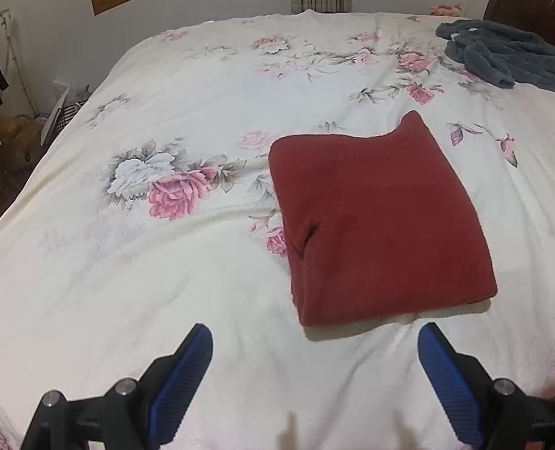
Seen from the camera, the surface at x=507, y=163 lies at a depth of 415 millimetres.
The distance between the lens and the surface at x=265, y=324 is 301 millimetres.
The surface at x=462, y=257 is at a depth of 280 millimetres.
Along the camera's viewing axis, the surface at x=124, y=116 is 687 millimetres out.
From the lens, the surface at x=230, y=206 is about 412 millimetres away.
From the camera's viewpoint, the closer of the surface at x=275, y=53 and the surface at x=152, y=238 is the surface at x=152, y=238.
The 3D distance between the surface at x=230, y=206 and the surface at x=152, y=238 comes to 119 millimetres.
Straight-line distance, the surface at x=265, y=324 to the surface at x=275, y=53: 896 millimetres.
